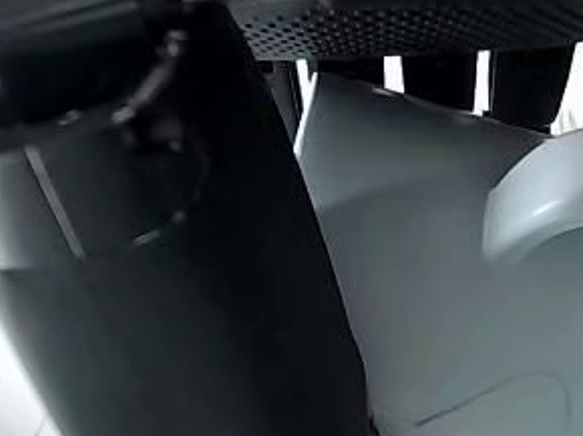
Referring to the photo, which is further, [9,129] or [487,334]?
[487,334]

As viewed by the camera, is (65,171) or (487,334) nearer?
(65,171)

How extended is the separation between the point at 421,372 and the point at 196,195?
0.168ft

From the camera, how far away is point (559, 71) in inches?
4.60

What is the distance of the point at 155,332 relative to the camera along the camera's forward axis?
0.210ft

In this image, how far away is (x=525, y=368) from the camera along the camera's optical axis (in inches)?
3.62

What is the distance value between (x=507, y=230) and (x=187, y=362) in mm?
47

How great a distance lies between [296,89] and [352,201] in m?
0.02

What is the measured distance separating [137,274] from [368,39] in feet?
0.14

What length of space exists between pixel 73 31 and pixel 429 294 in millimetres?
58

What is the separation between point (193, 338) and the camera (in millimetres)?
64

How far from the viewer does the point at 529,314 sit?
90 mm

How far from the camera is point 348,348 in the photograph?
8.0cm

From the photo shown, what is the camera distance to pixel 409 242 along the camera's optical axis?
9.0 cm

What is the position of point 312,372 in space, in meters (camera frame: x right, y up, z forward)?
(0.003, -0.019, 0.073)

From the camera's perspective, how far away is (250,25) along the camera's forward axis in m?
0.08

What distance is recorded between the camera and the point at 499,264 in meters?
0.09

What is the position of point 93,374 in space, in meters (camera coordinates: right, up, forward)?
(-0.020, -0.017, 0.066)

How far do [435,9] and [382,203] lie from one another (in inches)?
1.19

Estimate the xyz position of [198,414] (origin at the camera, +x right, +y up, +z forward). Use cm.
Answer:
(-1.0, -2.2, 6.8)

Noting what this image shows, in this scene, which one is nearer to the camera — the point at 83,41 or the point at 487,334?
the point at 83,41
